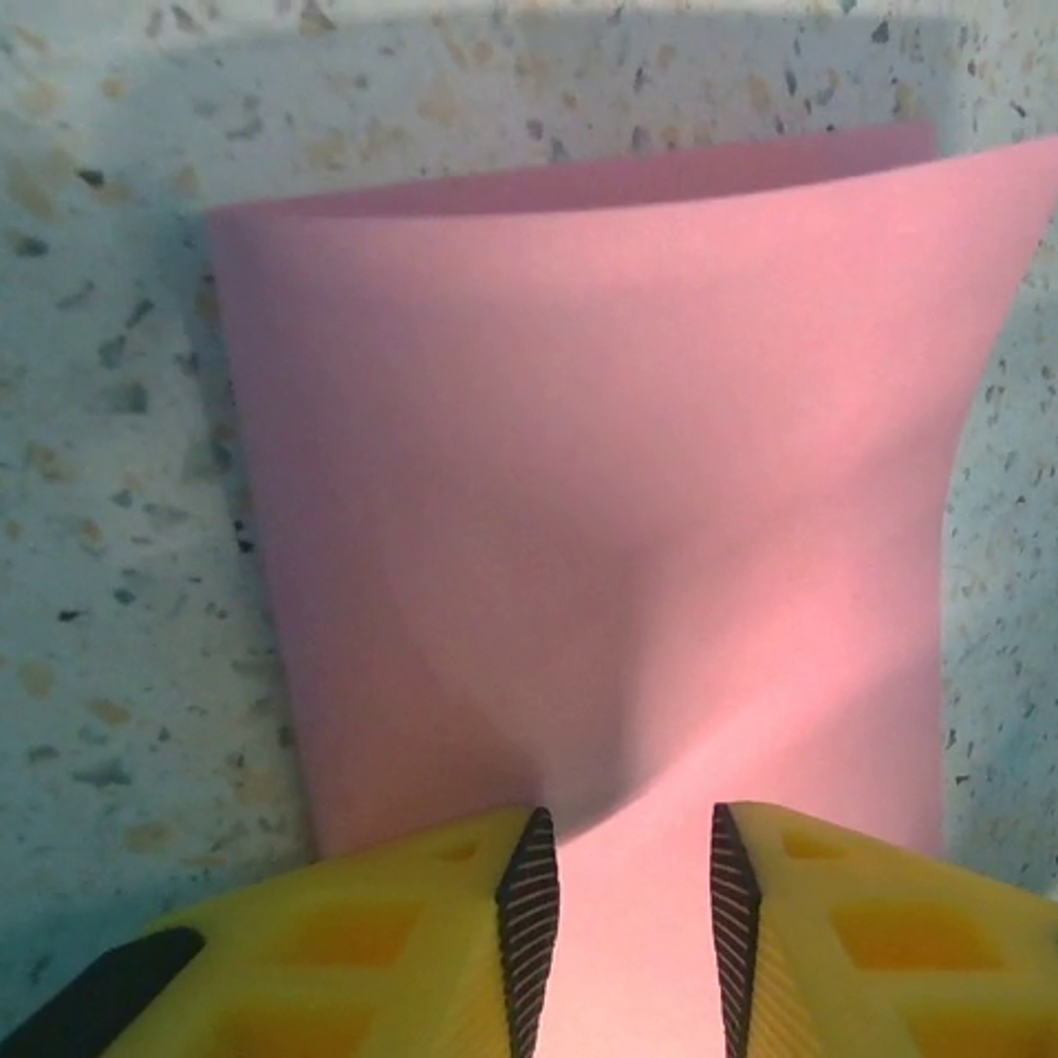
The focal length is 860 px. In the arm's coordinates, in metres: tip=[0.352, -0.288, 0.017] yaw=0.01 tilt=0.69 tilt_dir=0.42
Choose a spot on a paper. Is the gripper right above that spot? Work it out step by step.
Paper: at (591, 483)
Spot straight below the gripper: (598, 821)
Gap right in the picture ≈ -0.003 m
Gap up in the picture ≈ 0.039 m
Picture right, in the arm's axes = (cos(yaw), sin(yaw)) = (cos(0.01), sin(0.01)) = (1.000, 0.010)
Picture up, in the arm's axes = (-sin(yaw), cos(yaw)) = (-0.010, 1.000)
Move = gap right * picture right + gap up * picture up = -0.003 * (1.000, 0.010) + 0.039 * (-0.010, 1.000) = (-0.003, 0.039) m
New position = tip + move = (0.352, -0.288) + (-0.003, 0.039) = (0.349, -0.249) m
Length of the move = sqrt((-0.003)^2 + 0.039^2) = 0.039 m
Lined up (within 0.02 m)? 0.039 >= 0.02, so no
